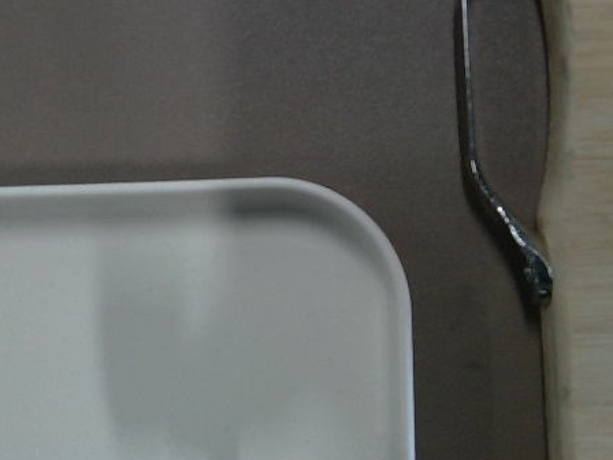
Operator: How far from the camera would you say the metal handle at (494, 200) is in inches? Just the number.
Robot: 6.4
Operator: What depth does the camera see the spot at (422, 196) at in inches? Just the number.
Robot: 6.6
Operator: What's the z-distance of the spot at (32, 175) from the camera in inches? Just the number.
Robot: 7.1
